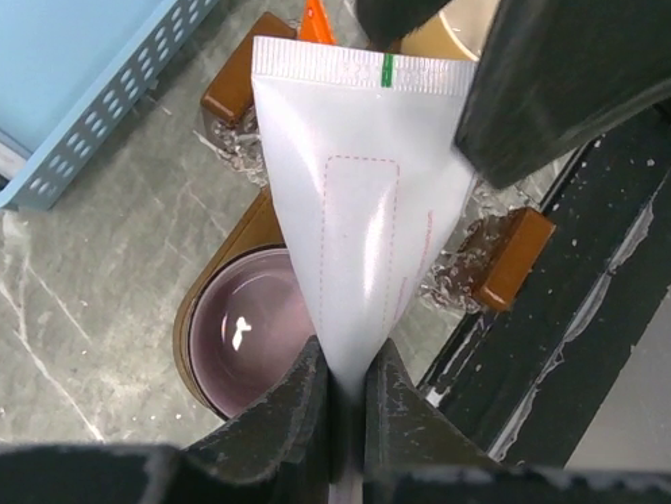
The depth of point (18, 418) is 353 mm.
Measured from the camera, point (338, 0) is 406 mm away.
The blue basket at (12, 74) sits 365 mm from the camera.
Looking through the camera, the white pouch at (363, 210) is about 112 mm away.
Going straight from point (436, 204) to the blue basket at (12, 74) covers 341 mm.
Measured in 3D, the distance from the white pouch at (363, 210) to point (637, 72) is 52 mm.
In the comparison between point (573, 261) and point (105, 434), the closer to the camera is point (105, 434).
